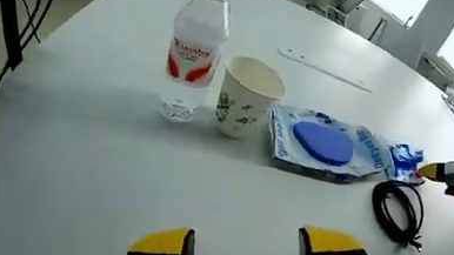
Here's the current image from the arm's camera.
If a sheet slid horizontally across the camera's lens and covered the blue disc before the paper cup, which side did it come in from, left or right?

Right

Which side of the blue disc is the paper cup not on, left or right?

Right

Reading the picture upward from its lower edge, which comes last, the blue disc or the paper cup?

The paper cup

After turning the picture upside down, would the paper cup end up nearer the top edge than the blue disc?

No

